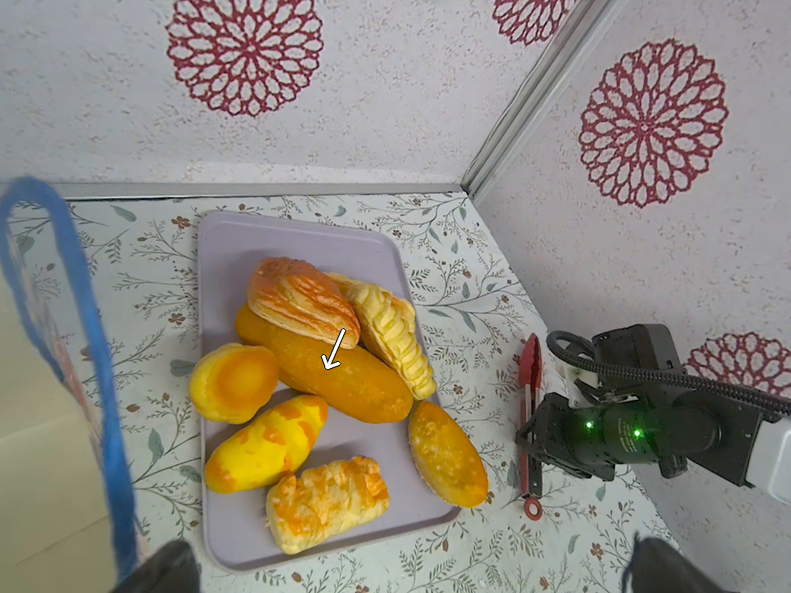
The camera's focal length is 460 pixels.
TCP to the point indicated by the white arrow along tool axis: 13.3 inches
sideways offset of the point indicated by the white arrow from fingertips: left by 3.6 inches
